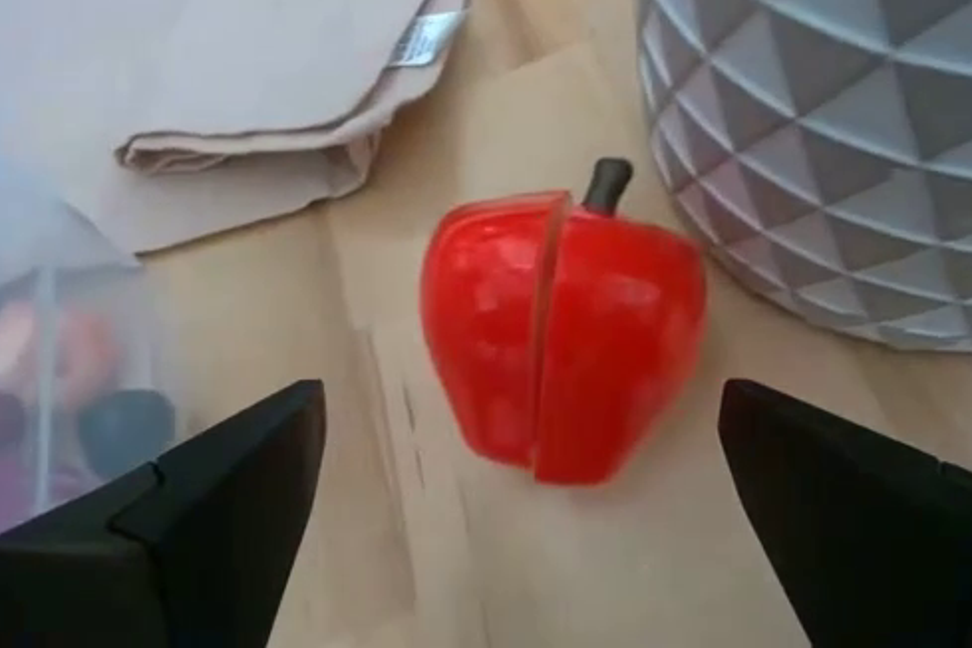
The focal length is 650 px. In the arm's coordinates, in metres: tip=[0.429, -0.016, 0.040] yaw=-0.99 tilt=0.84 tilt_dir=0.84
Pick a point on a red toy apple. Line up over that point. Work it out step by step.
Red toy apple: pixel (563, 289)
Going straight down, the gripper lands at: (541, 418)
Offset right in the image ≈ 0.006 m
Offset up in the image ≈ 0.019 m
Image right, in the arm's axes = (cos(yaw), sin(yaw)) = (cos(-0.99), sin(-0.99)) = (0.549, -0.836)
Image up, in the arm's axes = (-sin(yaw), cos(yaw)) = (0.836, 0.549)
Move = offset right · image right + offset up · image up = 0.006 · (0.549, -0.836) + 0.019 · (0.836, 0.549) = (0.019, 0.005) m
New position = tip + move = (0.429, -0.016) + (0.019, 0.005) = (0.448, -0.011) m
Length of the move = √(0.019² + 0.005²) = 0.01965 m
Lined up already (within 0.02 m)? 0.01965 < 0.02, so yes
